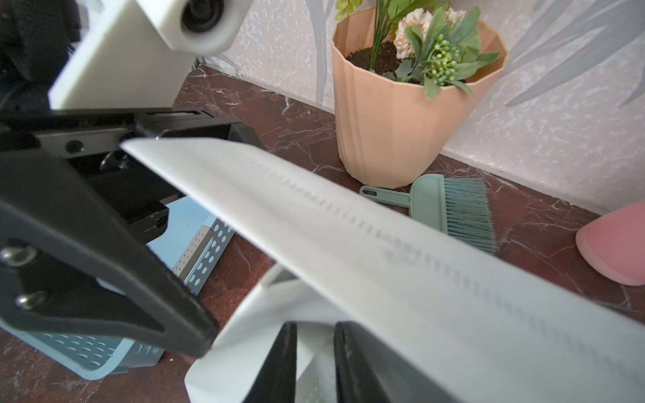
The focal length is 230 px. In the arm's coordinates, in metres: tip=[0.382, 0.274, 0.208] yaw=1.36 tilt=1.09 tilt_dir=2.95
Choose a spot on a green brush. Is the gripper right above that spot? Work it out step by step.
Green brush: pixel (464, 213)
Where the gripper would land: (321, 361)
Offset right in the image ≈ 0.218 m
Offset up in the image ≈ 0.176 m
Image right, in the arm's axes = (cos(yaw), sin(yaw)) = (cos(1.36), sin(1.36)) = (0.209, 0.978)
Image up, in the arm's axes = (-sin(yaw), cos(yaw)) = (-0.978, 0.209)
Move = offset right × image right + offset up × image up = 0.218 × (0.209, 0.978) + 0.176 × (-0.978, 0.209) = (-0.127, 0.250) m
New position = tip + move = (0.382, 0.274) + (-0.127, 0.250) = (0.255, 0.524) m
Length of the move = √((-0.127)² + 0.250²) = 0.280 m
Lined up (within 0.02 m)? 0.280 ≥ 0.02, so no
